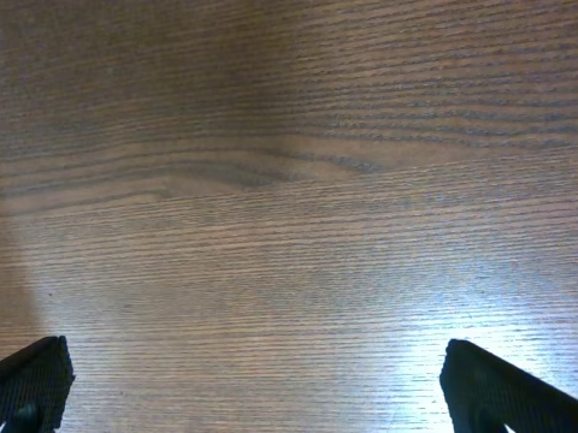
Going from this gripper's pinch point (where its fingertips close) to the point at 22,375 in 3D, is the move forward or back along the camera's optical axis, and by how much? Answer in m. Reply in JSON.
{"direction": "back", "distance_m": 0.023}

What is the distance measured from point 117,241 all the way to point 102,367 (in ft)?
0.236

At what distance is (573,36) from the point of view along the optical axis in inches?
6.53

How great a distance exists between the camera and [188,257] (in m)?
0.190

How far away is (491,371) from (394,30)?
14.1 centimetres

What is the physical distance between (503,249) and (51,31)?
0.765 feet

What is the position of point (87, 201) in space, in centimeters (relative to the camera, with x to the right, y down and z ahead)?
(-10.2, -0.8, 18.9)

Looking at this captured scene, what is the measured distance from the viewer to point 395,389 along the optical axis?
0.636ft

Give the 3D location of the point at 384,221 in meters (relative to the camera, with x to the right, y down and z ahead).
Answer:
(0.043, 0.002, 0.181)

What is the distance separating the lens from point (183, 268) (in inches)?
7.54

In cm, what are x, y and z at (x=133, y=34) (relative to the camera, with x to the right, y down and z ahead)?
(-7.3, -8.5, 17.5)

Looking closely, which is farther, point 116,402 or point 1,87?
point 116,402

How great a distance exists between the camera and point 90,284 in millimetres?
196

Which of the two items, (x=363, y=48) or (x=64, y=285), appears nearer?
(x=363, y=48)

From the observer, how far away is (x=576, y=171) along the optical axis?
0.569 feet

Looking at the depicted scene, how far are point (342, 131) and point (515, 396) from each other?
0.126 m

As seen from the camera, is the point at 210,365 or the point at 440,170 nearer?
the point at 440,170

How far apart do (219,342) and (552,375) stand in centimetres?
15.5

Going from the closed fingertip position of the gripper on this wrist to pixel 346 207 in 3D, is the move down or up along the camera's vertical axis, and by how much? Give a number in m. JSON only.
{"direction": "up", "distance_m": 0.039}

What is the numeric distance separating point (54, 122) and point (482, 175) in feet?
0.662

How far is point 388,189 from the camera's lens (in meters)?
0.179

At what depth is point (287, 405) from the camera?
0.199 metres

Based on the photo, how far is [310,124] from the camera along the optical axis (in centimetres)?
17.7

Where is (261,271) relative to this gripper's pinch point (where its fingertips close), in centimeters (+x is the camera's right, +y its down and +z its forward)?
(-0.4, -0.8, 9.4)

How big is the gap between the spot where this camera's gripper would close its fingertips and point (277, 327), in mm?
100
